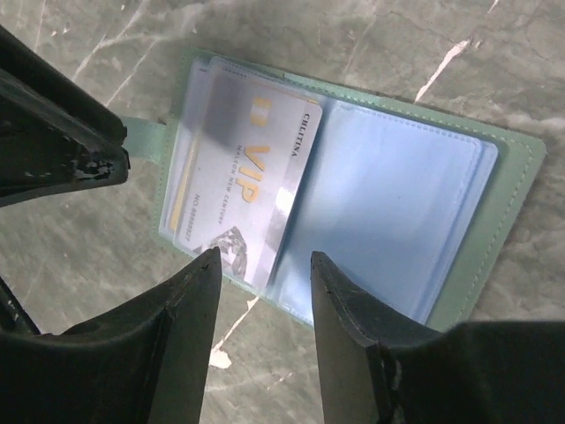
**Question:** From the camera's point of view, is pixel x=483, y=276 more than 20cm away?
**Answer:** No.

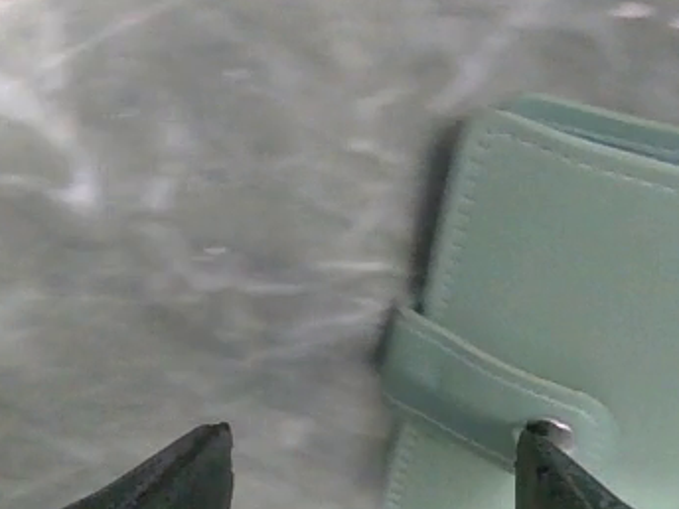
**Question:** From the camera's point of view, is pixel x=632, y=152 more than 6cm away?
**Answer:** Yes.

